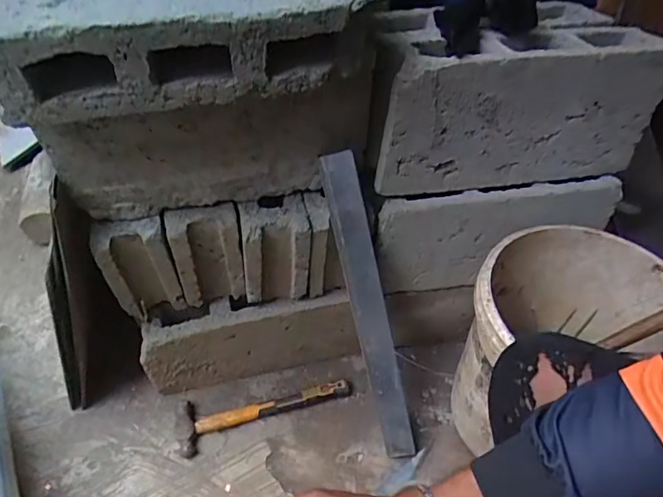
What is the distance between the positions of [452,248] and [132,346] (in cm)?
60.7

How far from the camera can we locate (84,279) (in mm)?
808

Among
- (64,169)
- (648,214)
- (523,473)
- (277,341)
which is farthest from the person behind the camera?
(648,214)

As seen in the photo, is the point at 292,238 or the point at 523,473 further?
the point at 292,238

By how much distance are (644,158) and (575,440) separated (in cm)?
105.6

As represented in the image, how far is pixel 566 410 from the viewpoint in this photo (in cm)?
35.4

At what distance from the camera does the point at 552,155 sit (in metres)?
0.748

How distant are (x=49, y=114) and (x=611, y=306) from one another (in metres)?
0.862

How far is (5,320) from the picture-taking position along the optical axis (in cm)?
103.7

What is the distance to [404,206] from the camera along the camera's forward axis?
28.19 inches

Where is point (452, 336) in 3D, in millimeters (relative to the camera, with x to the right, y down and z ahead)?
(246, 179, 1001)

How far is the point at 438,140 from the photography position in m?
0.665

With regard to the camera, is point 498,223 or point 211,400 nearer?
point 498,223

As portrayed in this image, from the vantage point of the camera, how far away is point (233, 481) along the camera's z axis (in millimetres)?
826

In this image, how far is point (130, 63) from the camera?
462mm

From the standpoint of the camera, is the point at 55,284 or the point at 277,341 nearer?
the point at 55,284

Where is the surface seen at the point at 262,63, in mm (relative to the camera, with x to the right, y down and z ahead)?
(-68, -184, 489)

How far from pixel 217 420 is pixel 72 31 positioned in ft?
2.204

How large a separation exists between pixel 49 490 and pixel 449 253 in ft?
2.503

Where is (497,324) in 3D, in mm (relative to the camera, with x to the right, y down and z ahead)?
(215, 99, 639)

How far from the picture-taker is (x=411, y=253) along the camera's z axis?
0.787 meters

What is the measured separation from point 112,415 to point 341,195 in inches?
23.90

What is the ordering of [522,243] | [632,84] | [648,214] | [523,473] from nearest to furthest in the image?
1. [523,473]
2. [632,84]
3. [522,243]
4. [648,214]
